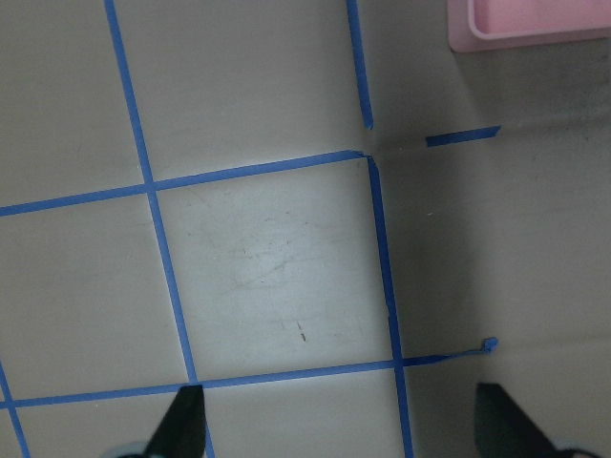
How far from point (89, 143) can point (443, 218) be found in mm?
388

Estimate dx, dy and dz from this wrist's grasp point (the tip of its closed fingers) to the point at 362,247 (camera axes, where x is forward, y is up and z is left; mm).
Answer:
(319, 39, -46)

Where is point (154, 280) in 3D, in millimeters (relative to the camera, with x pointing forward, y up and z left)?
(503, -56, 175)

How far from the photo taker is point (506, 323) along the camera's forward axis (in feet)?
1.588

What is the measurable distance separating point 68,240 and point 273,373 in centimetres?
27.9

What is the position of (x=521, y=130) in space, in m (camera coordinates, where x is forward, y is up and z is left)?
(0.443, 0.101, -0.214)

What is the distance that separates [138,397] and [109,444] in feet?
0.262

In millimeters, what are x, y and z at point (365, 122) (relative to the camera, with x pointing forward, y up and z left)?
(453, 111, -58)

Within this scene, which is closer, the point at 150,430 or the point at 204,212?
the point at 204,212

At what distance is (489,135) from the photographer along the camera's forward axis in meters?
0.447

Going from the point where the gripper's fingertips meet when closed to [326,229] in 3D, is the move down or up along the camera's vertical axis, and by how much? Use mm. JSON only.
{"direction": "up", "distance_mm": 59}

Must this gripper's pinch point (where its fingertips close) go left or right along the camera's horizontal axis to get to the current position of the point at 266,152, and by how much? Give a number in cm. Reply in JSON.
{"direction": "left", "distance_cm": 5.6}

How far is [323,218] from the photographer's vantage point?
476mm

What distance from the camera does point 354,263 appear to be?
48.3 centimetres

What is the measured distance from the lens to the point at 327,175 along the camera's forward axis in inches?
18.36

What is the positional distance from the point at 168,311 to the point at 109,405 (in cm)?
14.8

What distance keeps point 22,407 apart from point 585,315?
673mm

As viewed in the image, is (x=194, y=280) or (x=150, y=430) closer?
(x=194, y=280)

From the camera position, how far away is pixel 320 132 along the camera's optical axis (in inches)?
18.04

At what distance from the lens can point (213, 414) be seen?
532 millimetres

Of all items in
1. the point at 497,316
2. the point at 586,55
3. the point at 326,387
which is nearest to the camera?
the point at 586,55

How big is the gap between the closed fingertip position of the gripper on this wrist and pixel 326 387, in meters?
0.376

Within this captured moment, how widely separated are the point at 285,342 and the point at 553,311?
0.294 m

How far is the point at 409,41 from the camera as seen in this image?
0.435m

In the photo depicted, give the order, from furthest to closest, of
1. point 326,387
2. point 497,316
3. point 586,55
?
point 326,387 → point 497,316 → point 586,55

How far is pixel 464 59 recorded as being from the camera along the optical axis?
434 millimetres

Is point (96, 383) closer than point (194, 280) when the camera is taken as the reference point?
No
